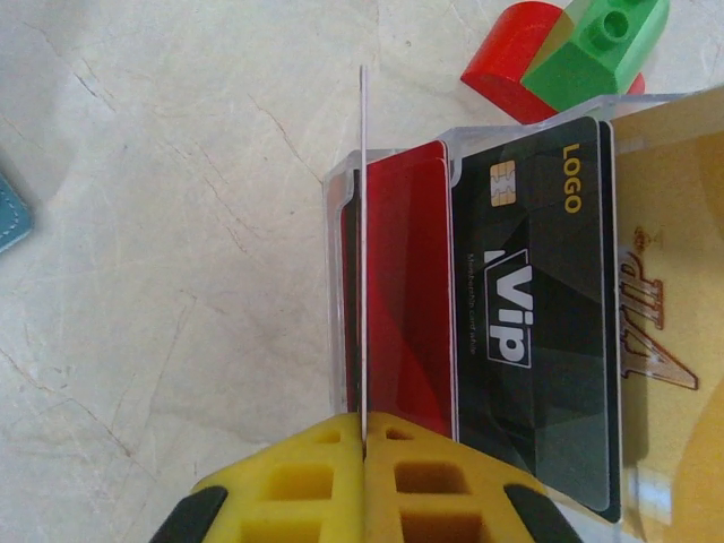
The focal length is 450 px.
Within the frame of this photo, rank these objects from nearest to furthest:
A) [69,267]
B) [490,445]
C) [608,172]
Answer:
[608,172]
[490,445]
[69,267]

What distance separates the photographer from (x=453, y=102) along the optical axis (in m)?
0.166

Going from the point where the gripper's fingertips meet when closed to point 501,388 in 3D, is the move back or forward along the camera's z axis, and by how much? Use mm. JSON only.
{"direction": "forward", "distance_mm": 24}

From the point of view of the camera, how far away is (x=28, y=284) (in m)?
0.148

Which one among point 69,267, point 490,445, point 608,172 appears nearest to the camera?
point 608,172

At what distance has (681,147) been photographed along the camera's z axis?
87 millimetres

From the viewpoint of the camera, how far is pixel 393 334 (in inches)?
5.04

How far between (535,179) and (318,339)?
0.091 meters

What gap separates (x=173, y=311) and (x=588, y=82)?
153 millimetres

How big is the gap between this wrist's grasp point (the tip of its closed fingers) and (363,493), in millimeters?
31

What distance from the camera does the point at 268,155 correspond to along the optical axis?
158 mm

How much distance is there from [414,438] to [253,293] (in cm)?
9.4

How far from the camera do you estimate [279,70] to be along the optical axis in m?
0.158

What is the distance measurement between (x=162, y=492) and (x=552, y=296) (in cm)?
14.3

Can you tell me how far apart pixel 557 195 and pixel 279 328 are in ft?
0.329

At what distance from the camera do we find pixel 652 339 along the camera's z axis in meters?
0.092

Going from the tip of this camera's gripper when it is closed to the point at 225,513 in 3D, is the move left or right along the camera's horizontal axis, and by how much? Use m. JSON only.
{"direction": "left", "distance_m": 0.019}

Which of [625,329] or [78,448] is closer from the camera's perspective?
[625,329]

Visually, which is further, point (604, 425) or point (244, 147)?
point (244, 147)

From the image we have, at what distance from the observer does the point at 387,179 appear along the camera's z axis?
12.8 centimetres

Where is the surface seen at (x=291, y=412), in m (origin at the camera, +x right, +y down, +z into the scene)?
(-0.023, 0.050, 0.159)

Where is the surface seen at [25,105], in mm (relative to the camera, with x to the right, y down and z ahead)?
(-111, -56, 148)

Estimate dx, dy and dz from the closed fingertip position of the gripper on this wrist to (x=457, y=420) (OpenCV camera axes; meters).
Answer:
(0.024, 0.002, 0.019)

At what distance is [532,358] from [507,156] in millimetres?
51

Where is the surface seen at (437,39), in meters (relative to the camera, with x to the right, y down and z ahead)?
(0.030, -0.088, 0.165)

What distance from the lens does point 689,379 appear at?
0.087m
